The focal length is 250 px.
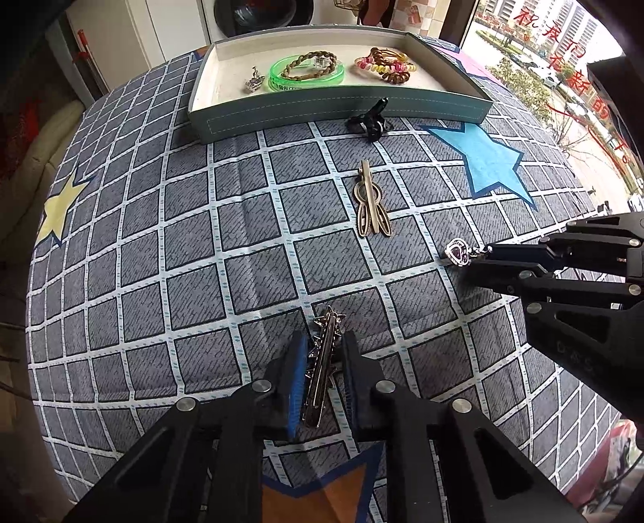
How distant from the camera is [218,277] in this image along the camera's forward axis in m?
0.137

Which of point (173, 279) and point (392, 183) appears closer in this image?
point (173, 279)

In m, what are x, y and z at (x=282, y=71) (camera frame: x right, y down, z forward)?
(-0.044, -0.215, 0.195)

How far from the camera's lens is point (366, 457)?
0.109 meters

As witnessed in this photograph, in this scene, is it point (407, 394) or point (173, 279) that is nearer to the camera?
point (407, 394)

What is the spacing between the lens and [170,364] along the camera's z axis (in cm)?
11.9

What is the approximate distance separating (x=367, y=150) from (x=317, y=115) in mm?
53

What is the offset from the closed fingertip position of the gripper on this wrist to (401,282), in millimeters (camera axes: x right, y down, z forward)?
(45, -30, 9)

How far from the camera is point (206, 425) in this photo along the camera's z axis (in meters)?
0.060

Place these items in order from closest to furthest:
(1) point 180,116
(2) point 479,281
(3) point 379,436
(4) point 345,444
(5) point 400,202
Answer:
(3) point 379,436 < (4) point 345,444 < (2) point 479,281 < (5) point 400,202 < (1) point 180,116

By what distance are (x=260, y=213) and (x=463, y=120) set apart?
0.749 feet

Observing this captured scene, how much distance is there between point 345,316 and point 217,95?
9.94 inches

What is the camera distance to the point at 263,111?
15.7cm

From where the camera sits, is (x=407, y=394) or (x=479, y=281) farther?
(x=479, y=281)

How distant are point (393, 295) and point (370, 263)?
23 millimetres

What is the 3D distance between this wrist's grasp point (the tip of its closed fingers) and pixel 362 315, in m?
0.025

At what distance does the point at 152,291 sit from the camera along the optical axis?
5.21 inches

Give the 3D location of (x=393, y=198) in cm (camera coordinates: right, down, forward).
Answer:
(4.7, -5.2, 15.9)

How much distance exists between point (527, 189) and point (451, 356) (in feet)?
0.622

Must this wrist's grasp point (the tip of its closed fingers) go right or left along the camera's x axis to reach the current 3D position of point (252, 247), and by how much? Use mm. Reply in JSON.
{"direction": "left", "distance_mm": 43}

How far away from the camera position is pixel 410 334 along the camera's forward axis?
13.1cm

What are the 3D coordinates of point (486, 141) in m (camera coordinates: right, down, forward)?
(0.167, -0.139, 0.190)

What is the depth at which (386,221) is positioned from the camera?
0.498ft

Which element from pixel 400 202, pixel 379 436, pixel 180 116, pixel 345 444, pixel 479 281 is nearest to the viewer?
pixel 379 436

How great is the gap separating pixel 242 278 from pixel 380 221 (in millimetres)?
91

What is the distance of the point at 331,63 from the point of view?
0.180 m

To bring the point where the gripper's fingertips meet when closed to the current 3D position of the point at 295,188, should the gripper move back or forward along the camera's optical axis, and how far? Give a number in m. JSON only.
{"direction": "forward", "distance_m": 0.026}
